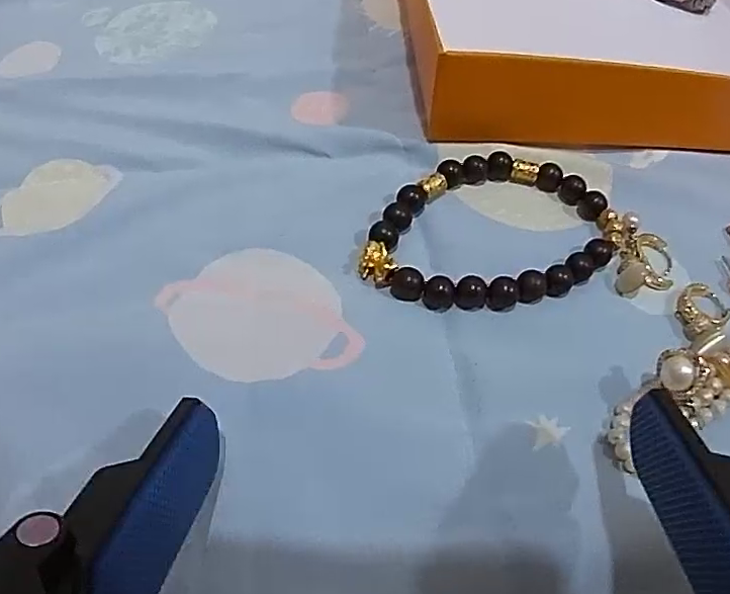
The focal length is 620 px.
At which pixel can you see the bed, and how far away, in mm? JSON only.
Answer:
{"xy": [36, 180], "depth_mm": 178}

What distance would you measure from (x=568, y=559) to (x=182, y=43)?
21.9cm

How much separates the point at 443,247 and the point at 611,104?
71mm

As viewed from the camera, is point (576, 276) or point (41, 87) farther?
point (41, 87)

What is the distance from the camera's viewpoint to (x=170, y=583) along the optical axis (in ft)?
0.374

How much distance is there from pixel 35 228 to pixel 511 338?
0.138 meters

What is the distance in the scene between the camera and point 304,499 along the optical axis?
12.6 cm

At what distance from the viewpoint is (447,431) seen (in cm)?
13.6

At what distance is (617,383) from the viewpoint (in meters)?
0.143

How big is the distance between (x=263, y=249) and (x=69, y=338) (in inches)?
2.25

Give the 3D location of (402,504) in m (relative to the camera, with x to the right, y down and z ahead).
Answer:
(0.007, 0.044, 0.126)

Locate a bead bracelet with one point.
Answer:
(488, 231)

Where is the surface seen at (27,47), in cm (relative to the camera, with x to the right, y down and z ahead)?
(-14.7, -10.1, 22.2)

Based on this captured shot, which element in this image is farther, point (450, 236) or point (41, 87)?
point (41, 87)

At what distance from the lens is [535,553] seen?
0.392 ft

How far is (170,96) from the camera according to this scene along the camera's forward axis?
203mm

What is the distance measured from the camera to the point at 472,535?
0.400 feet

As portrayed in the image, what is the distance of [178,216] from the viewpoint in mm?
171
